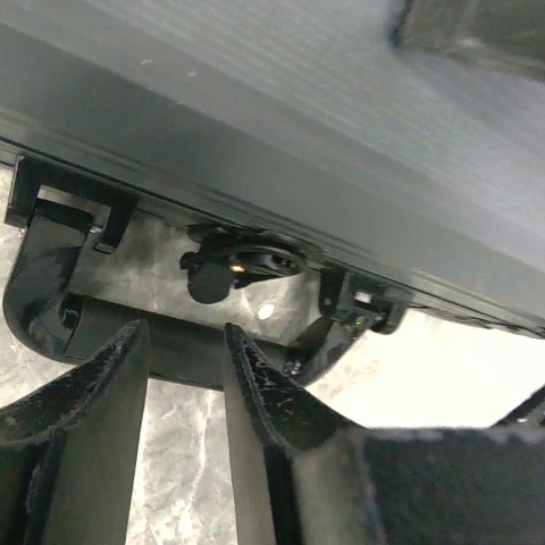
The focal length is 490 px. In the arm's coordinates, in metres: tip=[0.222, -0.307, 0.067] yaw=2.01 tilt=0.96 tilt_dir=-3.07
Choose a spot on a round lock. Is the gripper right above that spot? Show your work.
Round lock: at (210, 283)
Where the gripper would land: (129, 317)
Offset right in the picture ≈ 0.018 m
Offset up in the picture ≈ 0.014 m
Picture right, in the arm's axes = (cos(yaw), sin(yaw)) = (cos(2.01), sin(2.01)) = (-0.425, 0.905)
Picture up, in the arm's axes = (-sin(yaw), cos(yaw)) = (-0.905, -0.425)
Move = offset right × picture right + offset up × picture up = 0.018 × (-0.425, 0.905) + 0.014 × (-0.905, -0.425) = (-0.020, 0.010) m
Target = tip + move = (0.222, -0.307) + (-0.020, 0.010) = (0.202, -0.297) m
Length of the move = √((-0.020)² + 0.010²) = 0.022 m
Lined up (within 0.02 m)? 0.022 ≥ 0.02, so no
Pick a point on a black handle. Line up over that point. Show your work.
Black handle: at (38, 307)
Where the gripper would land: (129, 317)
Offset right in the picture ≈ -0.039 m
Offset up in the picture ≈ 0.006 m
Picture right, in the arm's axes = (cos(yaw), sin(yaw)) = (cos(2.01), sin(2.01)) = (-0.425, 0.905)
Picture up, in the arm's axes = (-sin(yaw), cos(yaw)) = (-0.905, -0.425)
Move = offset right × picture right + offset up × picture up = -0.039 × (-0.425, 0.905) + 0.006 × (-0.905, -0.425) = (0.011, -0.038) m
Target = tip + move = (0.222, -0.307) + (0.011, -0.038) = (0.233, -0.345) m
Length of the move = √(0.011² + (-0.038)²) = 0.040 m
Lined up before the move (within 0.02 m)? 0.040 ≥ 0.02, so no
